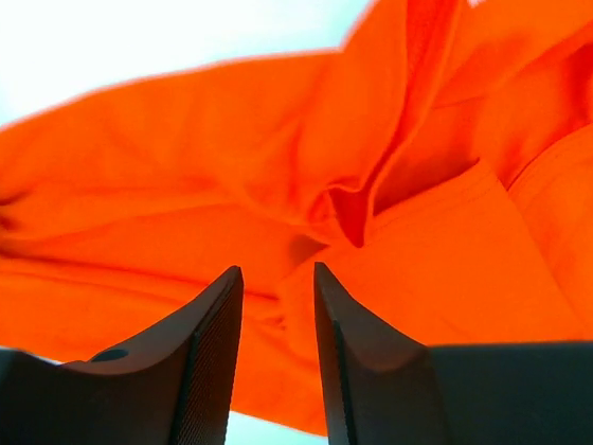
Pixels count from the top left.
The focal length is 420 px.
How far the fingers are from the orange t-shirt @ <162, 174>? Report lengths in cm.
15.5

